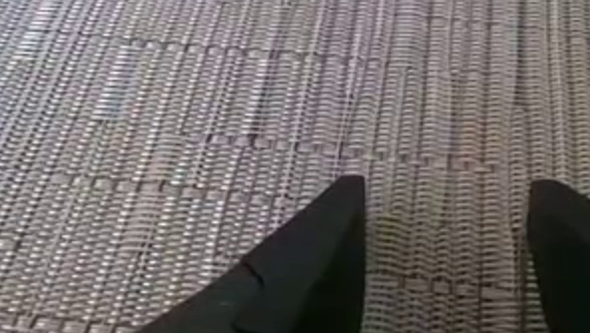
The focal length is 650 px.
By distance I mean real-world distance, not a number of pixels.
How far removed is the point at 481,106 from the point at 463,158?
14 mm

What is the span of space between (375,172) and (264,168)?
22 mm

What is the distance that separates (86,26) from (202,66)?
0.097 ft

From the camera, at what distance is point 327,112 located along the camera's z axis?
13.5 cm

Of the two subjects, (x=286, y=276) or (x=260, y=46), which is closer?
(x=286, y=276)

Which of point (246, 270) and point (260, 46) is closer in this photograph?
point (246, 270)

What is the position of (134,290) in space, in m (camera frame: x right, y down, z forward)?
(-0.028, 0.021, 0.121)

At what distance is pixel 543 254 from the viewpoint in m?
0.096

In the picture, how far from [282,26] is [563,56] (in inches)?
2.53

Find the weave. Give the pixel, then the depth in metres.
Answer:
[441, 136], 0.130 metres

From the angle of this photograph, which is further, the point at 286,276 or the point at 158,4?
the point at 158,4

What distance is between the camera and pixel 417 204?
12.4 centimetres

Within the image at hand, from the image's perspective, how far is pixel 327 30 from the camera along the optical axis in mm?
145

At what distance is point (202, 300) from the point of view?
2.71 inches

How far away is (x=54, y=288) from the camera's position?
0.404 feet

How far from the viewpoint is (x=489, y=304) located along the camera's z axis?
0.114 metres

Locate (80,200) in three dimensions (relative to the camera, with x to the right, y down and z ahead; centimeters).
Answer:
(-4.0, 0.6, 13.1)

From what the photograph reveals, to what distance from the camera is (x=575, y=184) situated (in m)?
0.122
